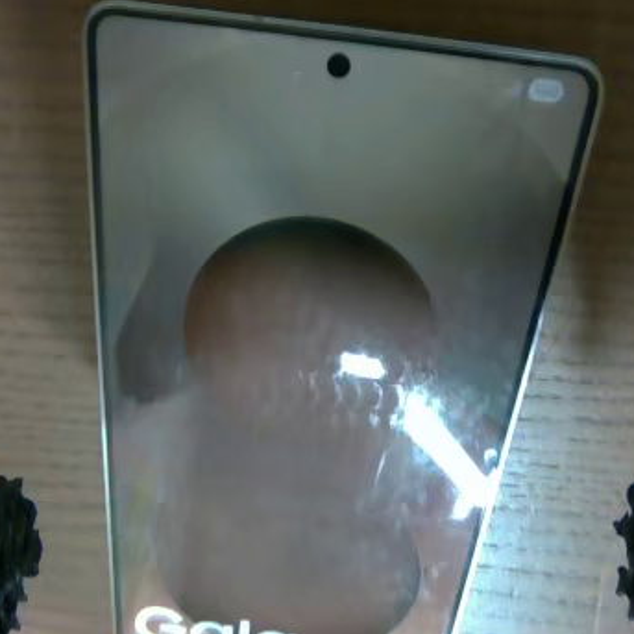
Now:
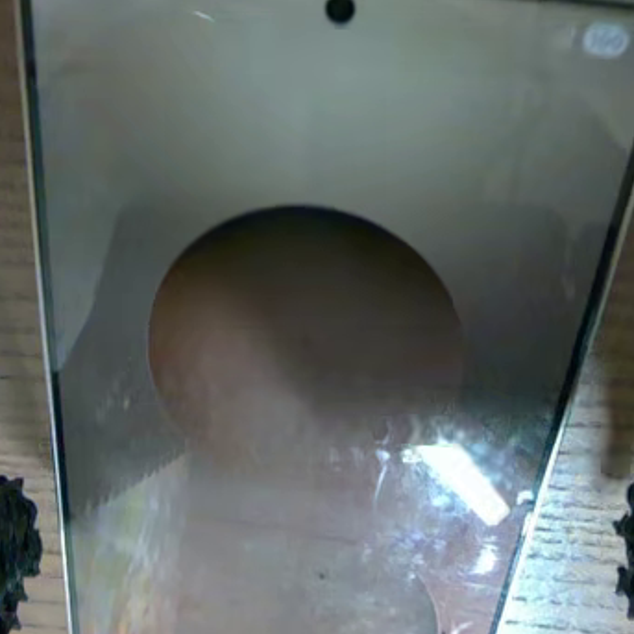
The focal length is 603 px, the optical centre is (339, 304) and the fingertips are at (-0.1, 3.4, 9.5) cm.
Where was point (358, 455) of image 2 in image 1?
[353, 420]
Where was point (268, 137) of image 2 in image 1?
[283, 163]
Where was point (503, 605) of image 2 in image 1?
[475, 550]
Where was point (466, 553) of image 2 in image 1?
[443, 502]
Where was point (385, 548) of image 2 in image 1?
[376, 500]
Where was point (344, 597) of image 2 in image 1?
[342, 543]
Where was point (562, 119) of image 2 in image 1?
[514, 151]
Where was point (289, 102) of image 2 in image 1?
[299, 136]
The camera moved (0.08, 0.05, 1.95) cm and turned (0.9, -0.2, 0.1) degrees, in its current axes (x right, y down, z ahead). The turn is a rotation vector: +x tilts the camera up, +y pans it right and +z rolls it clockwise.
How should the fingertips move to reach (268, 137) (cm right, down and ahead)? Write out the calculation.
Match in image 1: (283, 163)
Lens distortion: small
With the camera's turn undone = (283, 163) rotated by (-0.9, 0.2, -0.1) degrees = (285, 173)
Parallax in y = 173 - 137 = 36 px
Pixels from centre = 173 - 304 = -131 px
Depth = (focal length · move down - pixels from centre · move ahead) / parallax = (603 · 0.05 - (-131) · 1.95) / 36 = (30.15 - (-255.45)) / 36 = 285.6 / 36 = 7.9 cm
Right of the camera = (x - centre x) · depth / focal length = (268 - 339) · 7.9 / 603 = -0.9 cm
Down from the camera = (y - centre y) · depth / focal length = (137 - 304) · 7.9 / 603 = -2.2 cm
From the fingertips = (right, down, depth) - fingertips = (-0.9, -2.2, 7.9) - (-0.1, 3.4, 9.5) = (-0.8, -5.6, -1.6) cm
Between the fingers? no
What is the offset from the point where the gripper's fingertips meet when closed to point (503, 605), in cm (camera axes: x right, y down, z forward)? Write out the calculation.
Match in image 1: (475, 550)
Lens distortion: small
With the camera's turn undone = (475, 550) rotated by (-0.9, 0.2, -0.1) degrees = (479, 561)
Parallax in y = 561 - 605 = -44 px
Pixels from centre = 561 - 304 = 257 px
Depth = (focal length · move down - pixels from centre · move ahead) / parallax = (603 · 0.05 - 257 · 1.95) / (-44) = (30.15 - 501.15) / (-44) = -471 / (-44) = 10.7 cm
Right of the camera = (x - centre x) · depth / focal length = (503 - 339) · 10.7 / 603 = 2.9 cm
Down from the camera = (y - centre y) · depth / focal length = (605 - 304) · 10.7 / 603 = 5.3 cm
From the fingertips = (right, down, depth) - fingertips = (2.9, 5.3, 10.7) - (-0.1, 3.4, 9.5) = (3.0, 1.9, 1.2) cm
Between the fingers? no
